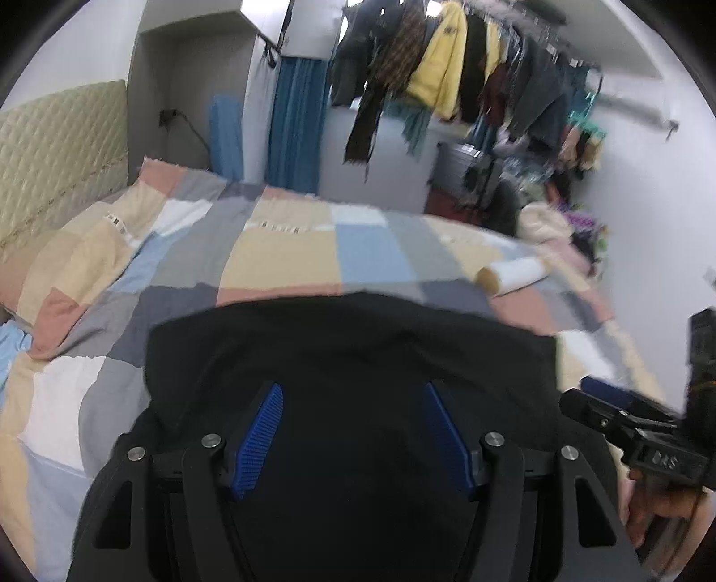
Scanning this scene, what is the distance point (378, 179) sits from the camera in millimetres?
2163

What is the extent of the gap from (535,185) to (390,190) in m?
1.25

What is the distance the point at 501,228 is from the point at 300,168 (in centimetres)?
161.8

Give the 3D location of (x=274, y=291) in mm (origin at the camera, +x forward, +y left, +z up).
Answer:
(490, 147, 40)

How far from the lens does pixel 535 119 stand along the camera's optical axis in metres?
1.01

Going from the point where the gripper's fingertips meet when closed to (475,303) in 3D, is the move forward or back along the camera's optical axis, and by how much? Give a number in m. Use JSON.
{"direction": "forward", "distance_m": 0.436}

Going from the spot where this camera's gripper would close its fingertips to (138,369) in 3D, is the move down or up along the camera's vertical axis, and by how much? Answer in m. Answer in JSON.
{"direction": "down", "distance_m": 0.045}

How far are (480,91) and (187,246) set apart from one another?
1.32m

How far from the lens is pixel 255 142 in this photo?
1.37 meters

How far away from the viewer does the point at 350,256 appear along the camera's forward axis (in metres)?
0.63

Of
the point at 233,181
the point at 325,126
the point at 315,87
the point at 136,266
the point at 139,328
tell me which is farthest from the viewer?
the point at 325,126

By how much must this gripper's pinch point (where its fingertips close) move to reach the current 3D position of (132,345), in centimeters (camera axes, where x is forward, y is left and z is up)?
(18.9, 34.3, -1.5)

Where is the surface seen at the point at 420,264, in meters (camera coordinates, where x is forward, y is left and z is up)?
(0.657, -0.161, 0.119)

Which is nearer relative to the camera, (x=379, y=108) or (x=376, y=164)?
(x=379, y=108)

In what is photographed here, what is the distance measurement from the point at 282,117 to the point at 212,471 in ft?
7.21

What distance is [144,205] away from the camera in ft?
1.82

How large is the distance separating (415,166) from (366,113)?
3.666 feet

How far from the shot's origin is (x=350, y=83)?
115.8 centimetres

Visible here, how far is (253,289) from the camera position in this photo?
0.48m

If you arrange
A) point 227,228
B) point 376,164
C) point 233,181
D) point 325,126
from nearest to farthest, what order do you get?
1. point 227,228
2. point 233,181
3. point 325,126
4. point 376,164

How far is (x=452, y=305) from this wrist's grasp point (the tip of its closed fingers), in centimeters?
47.0

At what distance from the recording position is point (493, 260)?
2.556ft

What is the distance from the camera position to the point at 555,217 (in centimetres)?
149.8

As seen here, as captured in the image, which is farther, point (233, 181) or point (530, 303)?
point (233, 181)

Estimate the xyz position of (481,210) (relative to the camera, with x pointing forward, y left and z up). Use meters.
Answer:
(1.811, -0.949, 0.767)

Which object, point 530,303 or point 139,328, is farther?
point 530,303

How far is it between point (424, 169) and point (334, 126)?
2.834ft
